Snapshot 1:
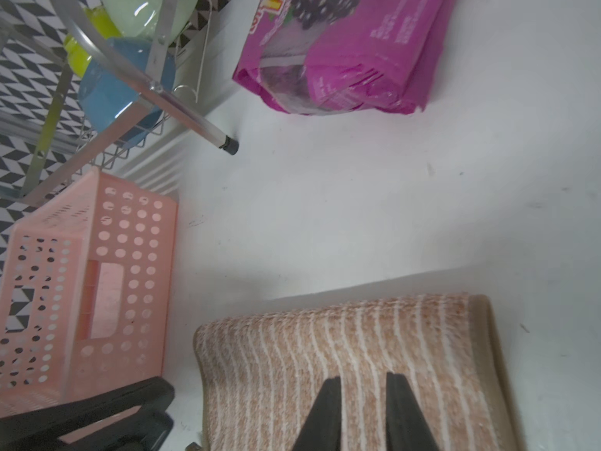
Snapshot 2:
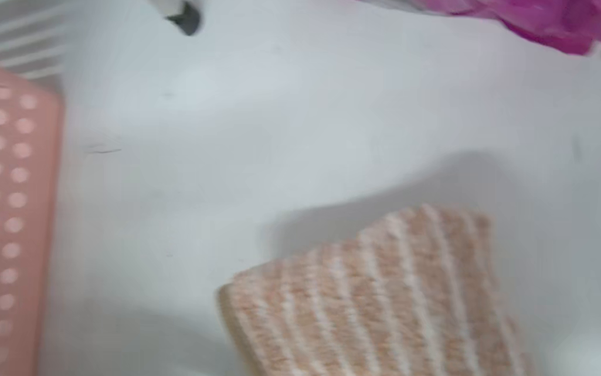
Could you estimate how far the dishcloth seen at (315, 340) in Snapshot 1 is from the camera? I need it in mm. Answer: 178mm
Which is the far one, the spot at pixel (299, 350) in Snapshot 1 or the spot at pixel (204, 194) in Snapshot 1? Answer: The spot at pixel (204, 194) in Snapshot 1
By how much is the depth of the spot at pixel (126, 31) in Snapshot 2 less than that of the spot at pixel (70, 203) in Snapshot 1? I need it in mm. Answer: 91mm
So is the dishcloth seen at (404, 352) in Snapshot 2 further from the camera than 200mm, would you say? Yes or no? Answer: No
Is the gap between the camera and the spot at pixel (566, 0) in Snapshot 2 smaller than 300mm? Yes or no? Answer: Yes
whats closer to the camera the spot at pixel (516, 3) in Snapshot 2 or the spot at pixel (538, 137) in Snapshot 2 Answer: The spot at pixel (516, 3) in Snapshot 2
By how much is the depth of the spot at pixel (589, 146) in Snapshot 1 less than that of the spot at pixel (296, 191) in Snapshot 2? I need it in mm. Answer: 94mm
